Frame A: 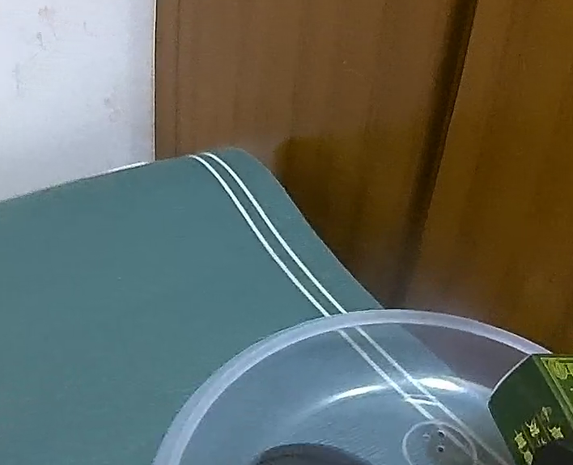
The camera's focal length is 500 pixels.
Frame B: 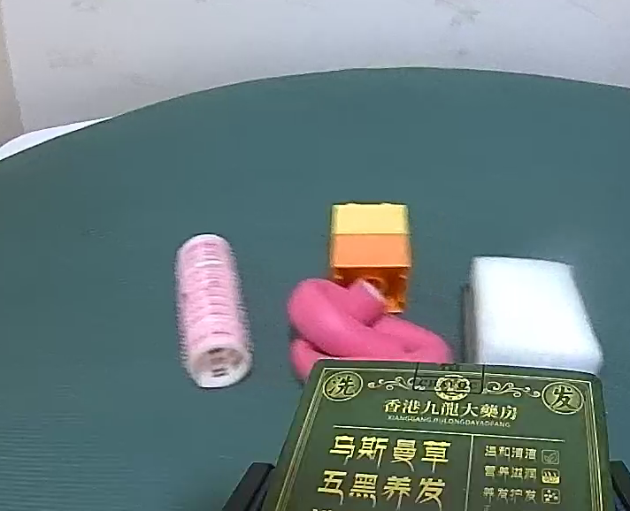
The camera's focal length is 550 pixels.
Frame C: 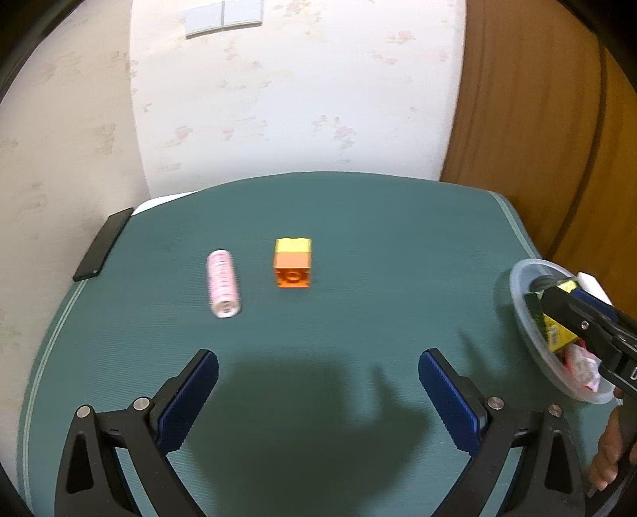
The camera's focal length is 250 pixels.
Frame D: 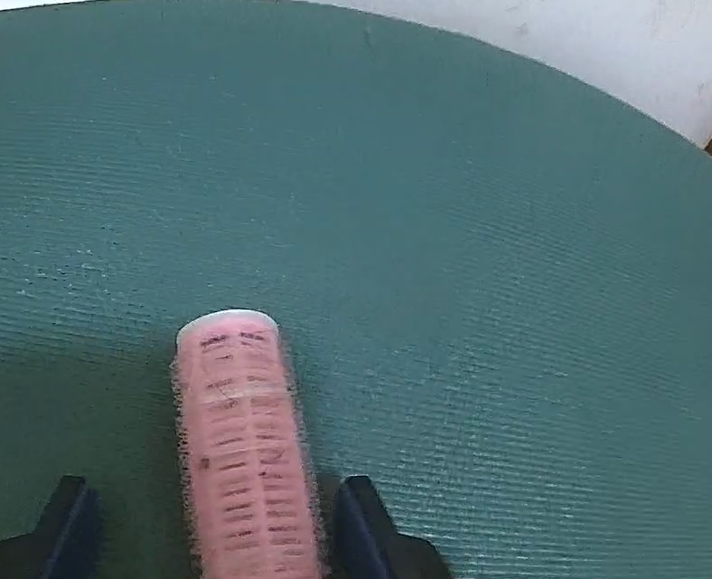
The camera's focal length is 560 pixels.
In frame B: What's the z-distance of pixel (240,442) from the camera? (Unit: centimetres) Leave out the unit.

19.3

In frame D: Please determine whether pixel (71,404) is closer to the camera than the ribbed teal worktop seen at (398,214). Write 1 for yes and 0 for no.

1

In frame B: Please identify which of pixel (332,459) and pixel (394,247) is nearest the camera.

pixel (332,459)

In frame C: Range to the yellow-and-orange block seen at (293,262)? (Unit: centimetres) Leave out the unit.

22.2

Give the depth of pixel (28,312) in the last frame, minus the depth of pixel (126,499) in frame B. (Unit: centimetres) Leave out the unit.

-4.6

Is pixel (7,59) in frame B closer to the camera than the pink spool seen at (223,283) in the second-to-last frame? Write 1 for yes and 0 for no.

0

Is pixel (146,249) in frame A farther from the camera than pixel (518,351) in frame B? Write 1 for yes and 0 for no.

1

